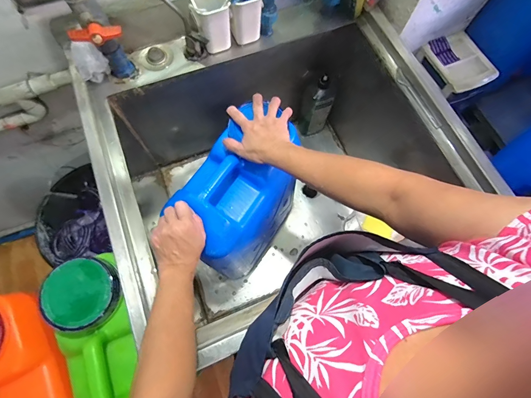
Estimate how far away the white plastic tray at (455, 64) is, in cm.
77.8
